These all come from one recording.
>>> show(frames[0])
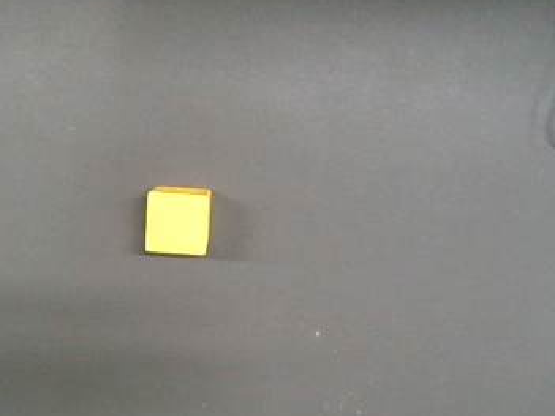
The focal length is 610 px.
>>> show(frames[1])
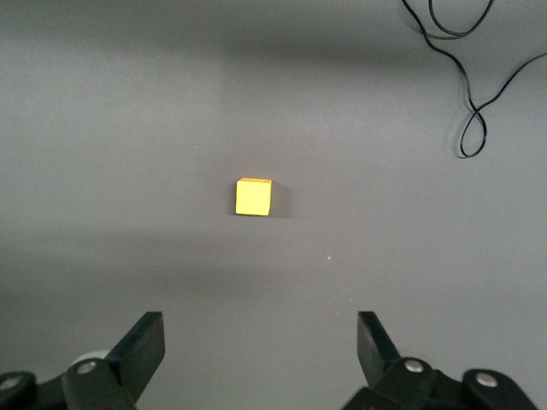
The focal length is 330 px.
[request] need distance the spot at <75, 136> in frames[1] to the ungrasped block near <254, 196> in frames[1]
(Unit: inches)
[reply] about 12.2 inches
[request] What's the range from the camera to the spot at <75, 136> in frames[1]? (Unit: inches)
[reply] about 20.9 inches
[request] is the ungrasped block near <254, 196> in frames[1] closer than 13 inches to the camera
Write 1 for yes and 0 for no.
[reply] 0
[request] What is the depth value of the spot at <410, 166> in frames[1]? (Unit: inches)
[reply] about 21.0 inches
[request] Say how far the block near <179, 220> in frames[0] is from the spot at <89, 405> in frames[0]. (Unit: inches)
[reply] about 8.2 inches
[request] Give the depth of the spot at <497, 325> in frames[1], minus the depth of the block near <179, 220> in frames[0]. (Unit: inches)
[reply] 3.3 inches
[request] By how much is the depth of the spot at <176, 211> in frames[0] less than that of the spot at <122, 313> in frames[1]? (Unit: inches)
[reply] 3.5 inches
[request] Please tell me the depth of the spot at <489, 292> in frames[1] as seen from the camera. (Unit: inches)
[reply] about 22.3 inches
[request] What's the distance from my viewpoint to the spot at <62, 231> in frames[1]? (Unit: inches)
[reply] about 21.9 inches
